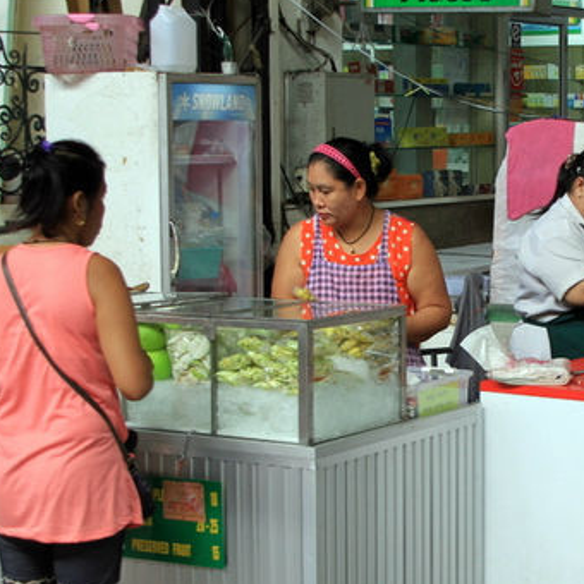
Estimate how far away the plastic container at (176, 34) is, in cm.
714.1
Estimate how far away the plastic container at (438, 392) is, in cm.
443.8
